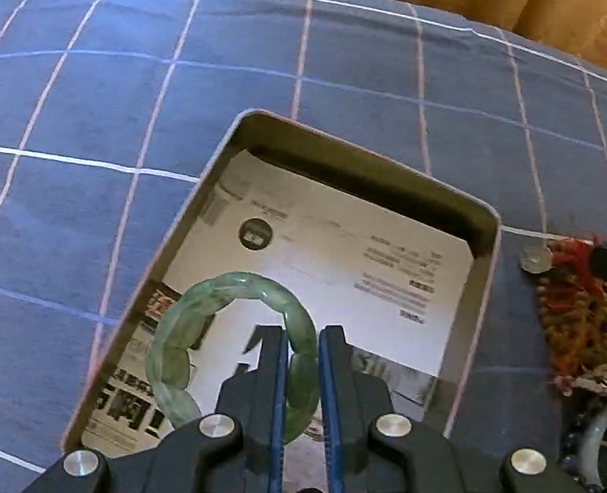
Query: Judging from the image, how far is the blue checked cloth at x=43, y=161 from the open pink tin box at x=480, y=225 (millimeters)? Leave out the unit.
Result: 267
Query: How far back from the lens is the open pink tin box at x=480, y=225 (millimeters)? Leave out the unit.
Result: 227
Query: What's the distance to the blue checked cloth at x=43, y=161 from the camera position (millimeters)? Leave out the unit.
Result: 245
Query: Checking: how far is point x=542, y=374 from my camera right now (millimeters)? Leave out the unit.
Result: 232
